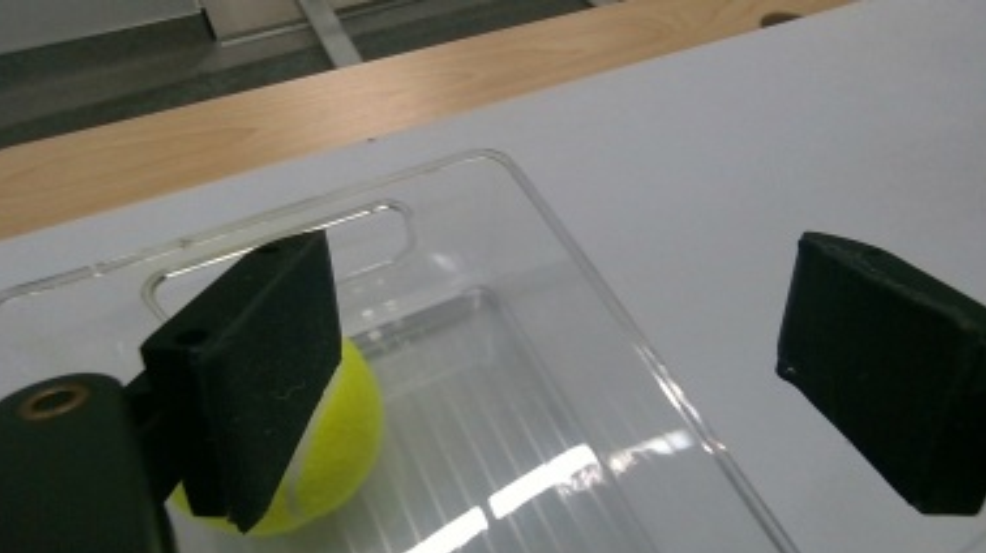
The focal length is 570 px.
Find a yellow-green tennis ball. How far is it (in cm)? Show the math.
Pixel: (337, 449)
Opposite edges: (296, 527), (372, 372)
Apparent size = sqrt((372 - 296)^2 + (527 - 372)^2) = 173 px
True size ≈ 4.9 cm
Depth = focal length * true size / apparent size = 570 * 4.9 / 173 = 16.1 cm
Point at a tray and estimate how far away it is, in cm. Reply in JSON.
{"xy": [556, 507], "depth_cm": 20.1}
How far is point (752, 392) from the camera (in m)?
0.23
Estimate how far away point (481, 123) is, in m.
0.32
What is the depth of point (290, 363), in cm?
8.4
